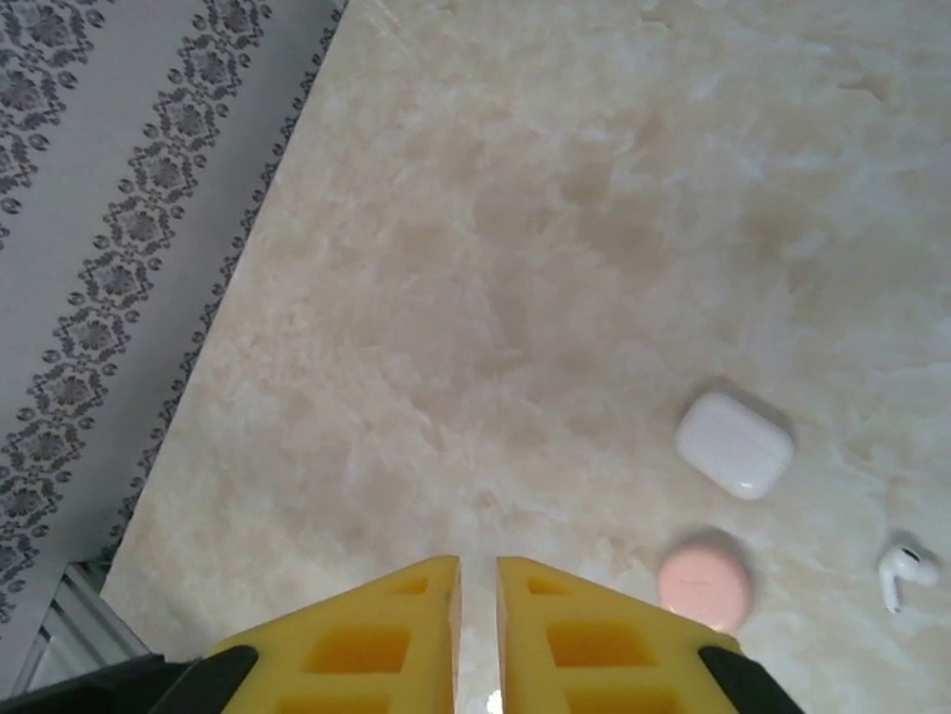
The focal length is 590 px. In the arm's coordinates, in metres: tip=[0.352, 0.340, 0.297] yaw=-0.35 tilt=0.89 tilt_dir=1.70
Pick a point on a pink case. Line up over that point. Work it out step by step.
Pink case: at (702, 582)
Where the gripper would land: (719, 559)
Offset right in the image ~ -0.010 m
Offset up in the image ~ -0.011 m
Image right, in the arm's axes = (cos(yaw), sin(yaw)) = (cos(-0.35), sin(-0.35)) = (0.939, -0.343)
Image up, in the arm's axes = (-sin(yaw), cos(yaw)) = (0.343, 0.939)
Move = offset right * image right + offset up * image up = -0.010 * (0.939, -0.343) + (-0.011) * (0.343, 0.939) = (-0.013, -0.007) m
Target = tip + move = (0.352, 0.340) + (-0.013, -0.007) = (0.339, 0.333) m
Length of the move = sqrt((-0.013)**2 + (-0.007)**2) = 0.015 m
Already lined up (within 0.02 m)? 0.015 < 0.02, so yes
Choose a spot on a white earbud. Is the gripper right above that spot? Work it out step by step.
White earbud: at (902, 571)
Where the gripper would land: (719, 559)
Offset right in the image ~ 0.082 m
Offset up in the image ~ -0.006 m
Image right, in the arm's axes = (cos(yaw), sin(yaw)) = (cos(-0.35), sin(-0.35)) = (0.939, -0.343)
Image up, in the arm's axes = (-sin(yaw), cos(yaw)) = (0.343, 0.939)
Move = offset right * image right + offset up * image up = 0.082 * (0.939, -0.343) + (-0.006) * (0.343, 0.939) = (0.075, -0.034) m
Target = tip + move = (0.352, 0.340) + (0.075, -0.034) = (0.427, 0.306) m
Length of the move = sqrt(0.075**2 + (-0.034)**2) = 0.082 m
Lined up (within 0.02 m)? 0.082 >= 0.02, so no
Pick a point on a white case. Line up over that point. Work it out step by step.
White case: at (731, 441)
Where the gripper would land: (719, 559)
Offset right in the image ~ 0.014 m
Offset up in the image ~ 0.063 m
Image right, in the arm's axes = (cos(yaw), sin(yaw)) = (cos(-0.35), sin(-0.35)) = (0.939, -0.343)
Image up, in the arm's axes = (-sin(yaw), cos(yaw)) = (0.343, 0.939)
Move = offset right * image right + offset up * image up = 0.014 * (0.939, -0.343) + 0.063 * (0.343, 0.939) = (0.035, 0.054) m
Target = tip + move = (0.352, 0.340) + (0.035, 0.054) = (0.387, 0.394) m
Length of the move = sqrt(0.035**2 + 0.054**2) = 0.064 m
Already lined up (within 0.02 m)? 0.064 >= 0.02, so no
